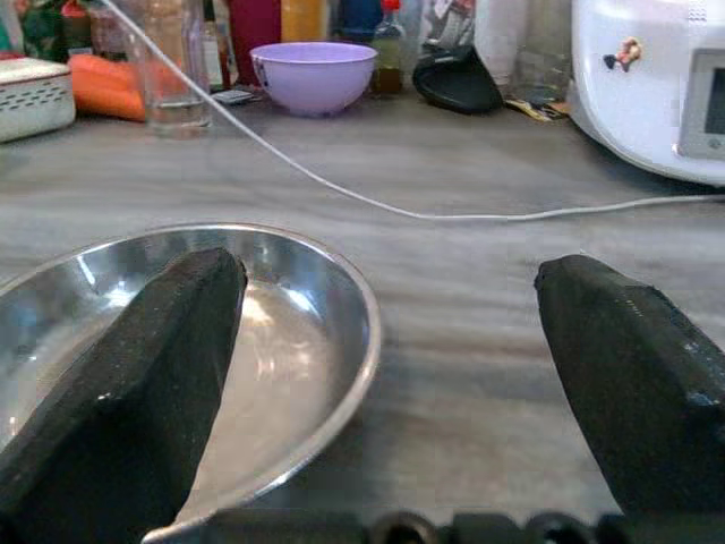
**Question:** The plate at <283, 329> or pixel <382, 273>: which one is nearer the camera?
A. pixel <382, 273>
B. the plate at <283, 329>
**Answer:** B. the plate at <283, 329>

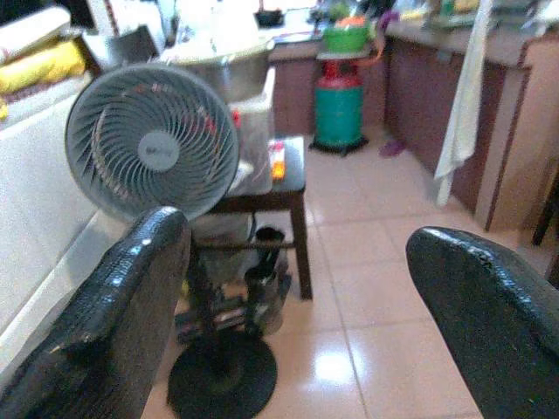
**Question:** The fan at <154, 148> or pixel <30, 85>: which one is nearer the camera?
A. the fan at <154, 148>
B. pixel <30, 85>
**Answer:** A. the fan at <154, 148>

